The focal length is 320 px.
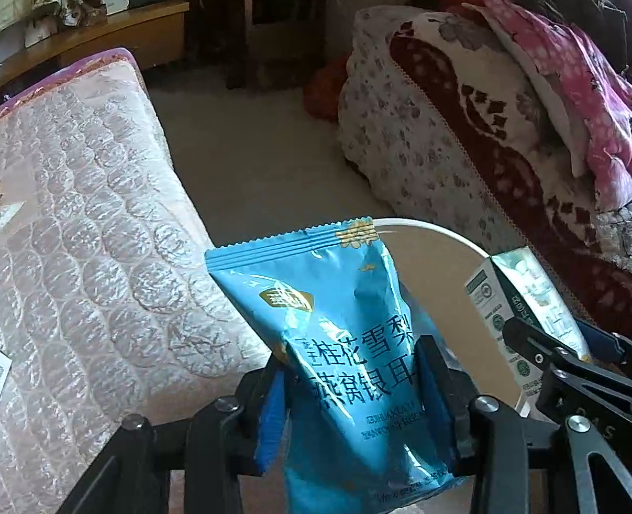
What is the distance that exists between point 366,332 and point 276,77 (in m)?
1.331

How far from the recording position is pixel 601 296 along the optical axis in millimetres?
355

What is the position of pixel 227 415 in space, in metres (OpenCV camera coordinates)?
(-0.024, 0.040, 0.073)

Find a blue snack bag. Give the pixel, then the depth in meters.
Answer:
(347,373), 0.103 meters

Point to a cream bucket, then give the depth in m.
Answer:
(436, 231), 0.341 m

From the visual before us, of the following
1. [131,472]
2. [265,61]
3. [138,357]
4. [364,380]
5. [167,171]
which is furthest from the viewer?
[265,61]

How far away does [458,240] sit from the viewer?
336mm

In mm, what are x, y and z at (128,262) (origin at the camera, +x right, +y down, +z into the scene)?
(-124, 3, 185)

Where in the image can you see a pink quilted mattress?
(65, 237)

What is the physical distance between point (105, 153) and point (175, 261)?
0.161 m

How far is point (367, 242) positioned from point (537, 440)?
99mm

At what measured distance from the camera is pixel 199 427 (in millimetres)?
68

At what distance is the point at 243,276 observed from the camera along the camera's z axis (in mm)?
116

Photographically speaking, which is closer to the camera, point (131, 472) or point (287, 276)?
point (131, 472)

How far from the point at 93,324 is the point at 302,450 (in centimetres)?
14.6

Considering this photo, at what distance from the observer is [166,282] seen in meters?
0.179

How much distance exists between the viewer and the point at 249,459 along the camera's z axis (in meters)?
0.064

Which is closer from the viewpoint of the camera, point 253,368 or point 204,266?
point 253,368

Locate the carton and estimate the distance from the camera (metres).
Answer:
[526,311], 0.160 metres

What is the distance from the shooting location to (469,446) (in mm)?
61

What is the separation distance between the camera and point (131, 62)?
41.6 cm
